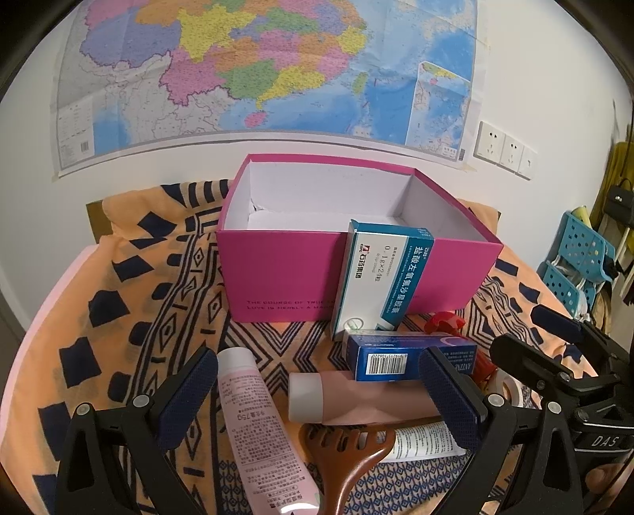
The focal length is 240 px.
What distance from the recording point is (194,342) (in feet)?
0.678

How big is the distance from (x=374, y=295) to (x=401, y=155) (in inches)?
13.57

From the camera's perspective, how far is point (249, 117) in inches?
13.04

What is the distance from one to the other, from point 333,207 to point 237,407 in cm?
35.8

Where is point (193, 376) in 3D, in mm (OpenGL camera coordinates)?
(-47, -37, -79)

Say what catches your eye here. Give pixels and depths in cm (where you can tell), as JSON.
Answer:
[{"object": "pale pink tube", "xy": [257, 428], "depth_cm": 13.6}, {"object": "teal-and-white medicine carton", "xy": [380, 277], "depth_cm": 18.4}, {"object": "open pink box", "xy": [277, 273], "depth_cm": 19.5}, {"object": "brown scraper", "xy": [348, 455], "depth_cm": 12.4}, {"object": "map", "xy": [257, 67]}, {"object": "blue carton", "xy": [396, 354], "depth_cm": 16.2}]

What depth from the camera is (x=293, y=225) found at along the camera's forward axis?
0.383 metres

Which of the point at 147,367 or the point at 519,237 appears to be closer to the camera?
the point at 147,367

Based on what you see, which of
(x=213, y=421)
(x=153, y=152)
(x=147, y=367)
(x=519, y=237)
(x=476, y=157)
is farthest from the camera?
(x=519, y=237)

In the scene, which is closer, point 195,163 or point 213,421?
point 213,421

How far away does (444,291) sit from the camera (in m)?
0.247

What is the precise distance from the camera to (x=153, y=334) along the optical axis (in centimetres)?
20.2

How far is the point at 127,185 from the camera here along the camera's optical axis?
35.2 centimetres

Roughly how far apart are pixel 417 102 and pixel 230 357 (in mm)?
487

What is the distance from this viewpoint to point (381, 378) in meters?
0.162

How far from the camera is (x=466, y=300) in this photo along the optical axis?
0.270 metres

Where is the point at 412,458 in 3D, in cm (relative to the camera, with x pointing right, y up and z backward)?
(7.0, -13.3, -13.4)

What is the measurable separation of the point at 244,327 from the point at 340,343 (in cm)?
9.6
